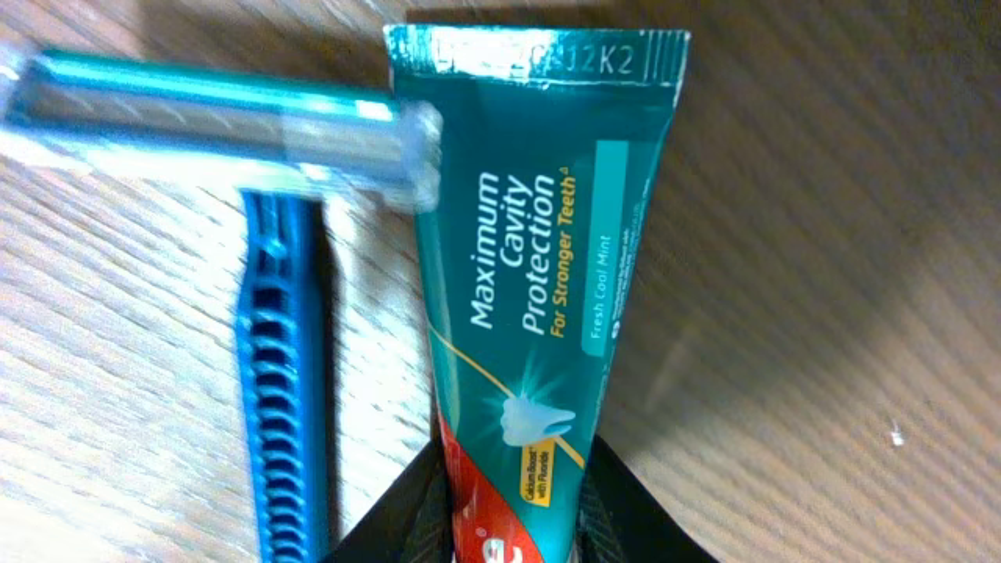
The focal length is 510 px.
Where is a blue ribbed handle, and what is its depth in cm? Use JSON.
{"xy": [279, 307], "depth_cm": 7.6}
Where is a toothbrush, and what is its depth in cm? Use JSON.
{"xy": [290, 141], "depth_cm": 5.9}
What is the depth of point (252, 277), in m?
0.074
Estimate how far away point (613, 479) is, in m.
0.074
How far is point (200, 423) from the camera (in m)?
0.090
